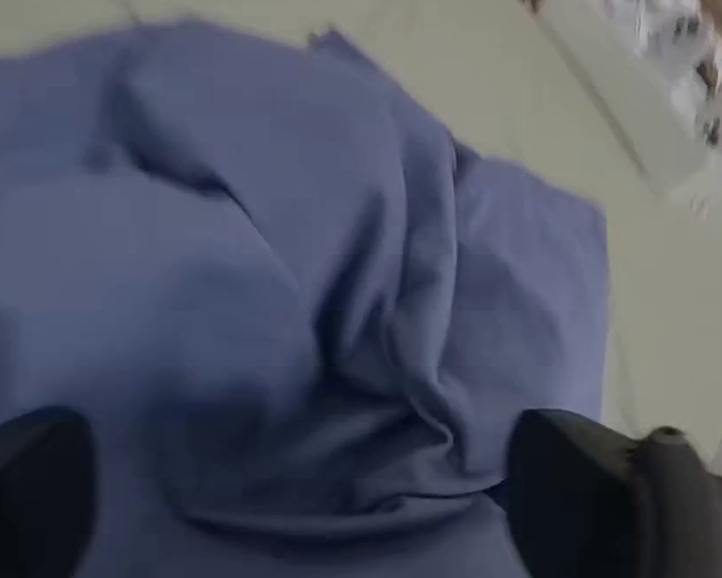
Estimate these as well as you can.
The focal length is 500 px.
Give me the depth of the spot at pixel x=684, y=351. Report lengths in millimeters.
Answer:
354
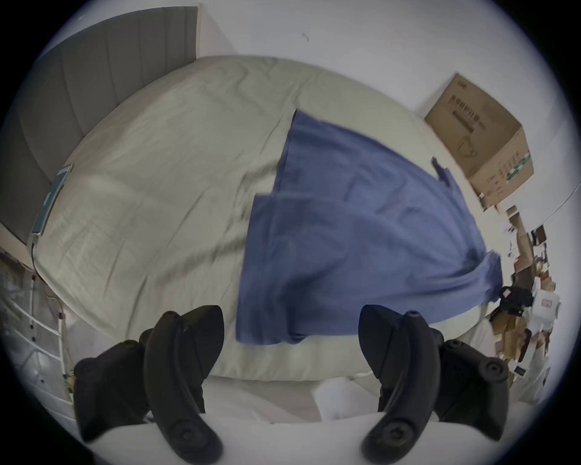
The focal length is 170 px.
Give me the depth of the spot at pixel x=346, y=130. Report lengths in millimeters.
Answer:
303
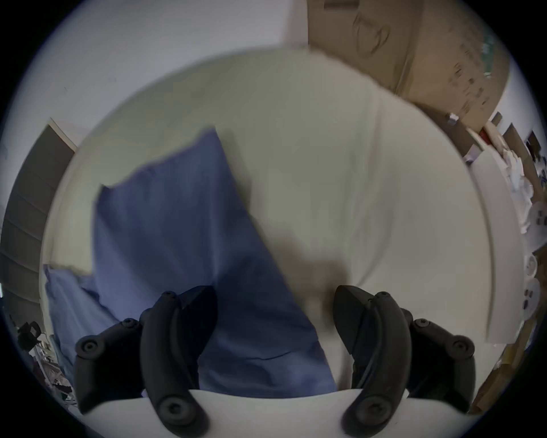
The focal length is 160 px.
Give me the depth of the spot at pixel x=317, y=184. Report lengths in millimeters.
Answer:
91
